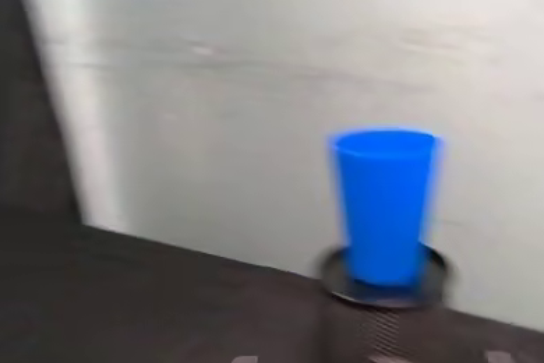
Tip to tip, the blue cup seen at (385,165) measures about 9.6 cm.
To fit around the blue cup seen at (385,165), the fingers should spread 4.7 cm.
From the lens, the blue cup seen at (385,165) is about 28.7 cm away.
